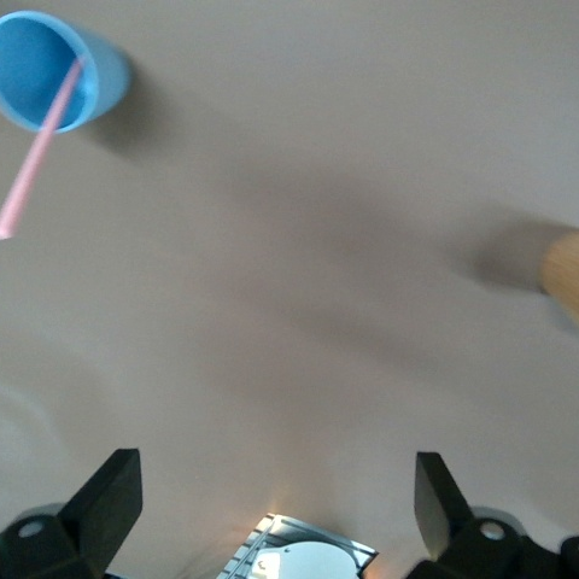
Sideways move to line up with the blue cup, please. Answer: left by 21.4 centimeters
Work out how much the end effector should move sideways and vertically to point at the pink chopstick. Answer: left by 18.4 centimeters, then up by 9.2 centimeters
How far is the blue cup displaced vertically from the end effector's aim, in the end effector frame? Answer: up by 22.7 centimeters
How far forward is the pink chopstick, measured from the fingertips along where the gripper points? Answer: about 14.9 centimeters
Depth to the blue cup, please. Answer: about 36.7 centimeters
